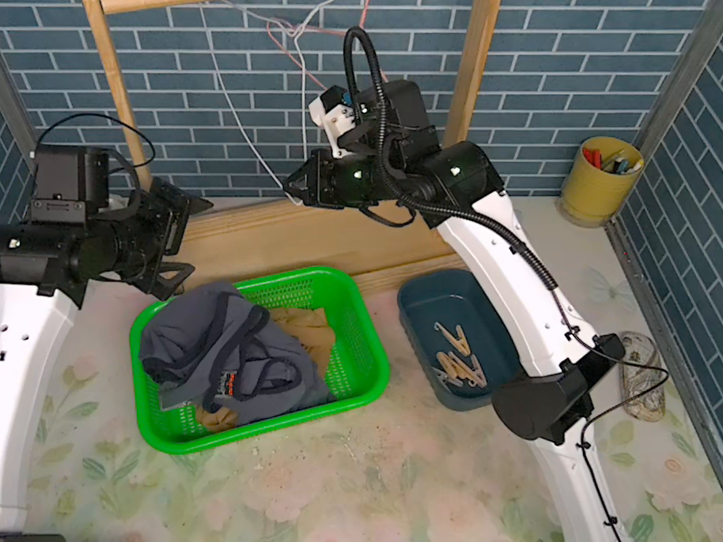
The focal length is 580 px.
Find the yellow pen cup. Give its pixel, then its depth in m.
(598, 183), 1.121 m
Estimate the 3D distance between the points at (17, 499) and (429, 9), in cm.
88.1
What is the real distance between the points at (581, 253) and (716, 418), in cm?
37.1
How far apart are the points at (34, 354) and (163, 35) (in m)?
0.691
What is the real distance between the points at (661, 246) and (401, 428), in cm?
63.4
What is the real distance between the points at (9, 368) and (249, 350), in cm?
45.2
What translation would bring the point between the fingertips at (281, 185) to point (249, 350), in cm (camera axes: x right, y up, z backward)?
-5.3, -23.4, -9.6
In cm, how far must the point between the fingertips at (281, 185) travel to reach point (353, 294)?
28.4
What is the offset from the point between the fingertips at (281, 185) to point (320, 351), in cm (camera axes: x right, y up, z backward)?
5.4, -25.9, -22.7
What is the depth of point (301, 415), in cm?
83.6
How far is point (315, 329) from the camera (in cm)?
98.6
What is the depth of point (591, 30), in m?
0.976
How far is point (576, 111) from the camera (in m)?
1.097
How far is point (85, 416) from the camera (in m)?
0.932
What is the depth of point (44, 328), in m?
0.457
